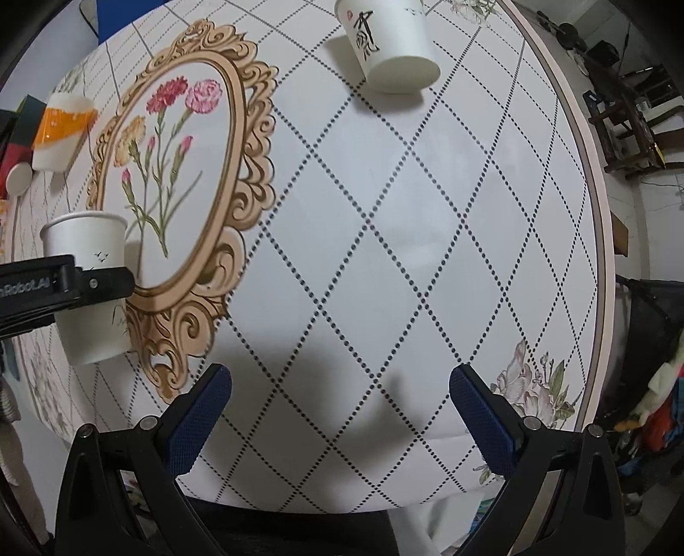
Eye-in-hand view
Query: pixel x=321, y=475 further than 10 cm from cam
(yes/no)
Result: yes
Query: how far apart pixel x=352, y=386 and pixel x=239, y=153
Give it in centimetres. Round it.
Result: 19 cm
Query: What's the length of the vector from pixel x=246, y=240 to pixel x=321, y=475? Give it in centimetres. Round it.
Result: 20 cm
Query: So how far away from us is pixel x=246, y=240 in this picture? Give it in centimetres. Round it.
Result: 17 cm
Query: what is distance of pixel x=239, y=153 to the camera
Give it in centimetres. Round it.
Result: 17 cm
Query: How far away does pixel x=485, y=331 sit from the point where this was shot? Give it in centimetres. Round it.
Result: 18 cm
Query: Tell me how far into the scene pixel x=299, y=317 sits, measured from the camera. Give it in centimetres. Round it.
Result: 18 cm
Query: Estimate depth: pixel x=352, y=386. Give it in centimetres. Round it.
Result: 18 cm
